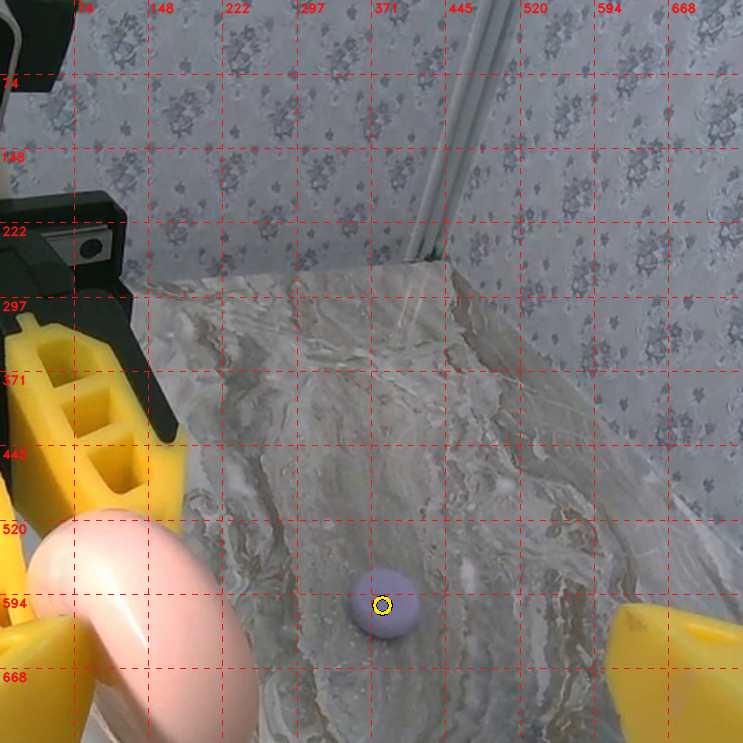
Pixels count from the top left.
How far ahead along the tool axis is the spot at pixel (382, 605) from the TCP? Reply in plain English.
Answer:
Still 26.3 cm.
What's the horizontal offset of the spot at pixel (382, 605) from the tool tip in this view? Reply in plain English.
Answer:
My estimate is 2.5 cm to the right.
